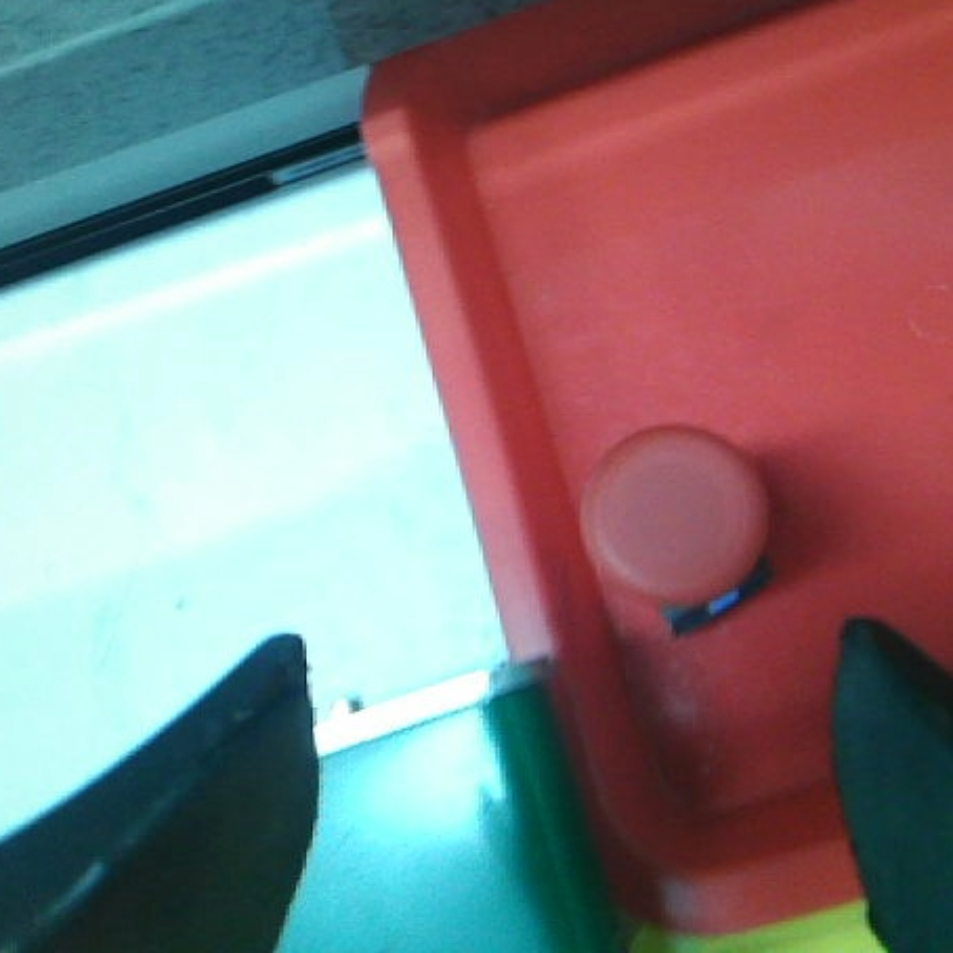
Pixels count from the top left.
(1) Alignment to the red plastic tray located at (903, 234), two components please: lateral and vertical. Answer in cm.
Solution: For the TCP to aim directly at the red plastic tray, the required in-plane correction is 9.0 cm to the right and 1.9 cm up.
(2) Report the distance the red plastic tray lies ahead of the fingertips along the gripper's heading. Answer in cm.
Solution: The gripper's remaining advance to be level with the red plastic tray is 19.6 cm.
(3) I need the distance between the fingertips and the red button. Answer in cm.
Solution: The straight-line distance between the gripper tips and the red button is 9.4 cm.
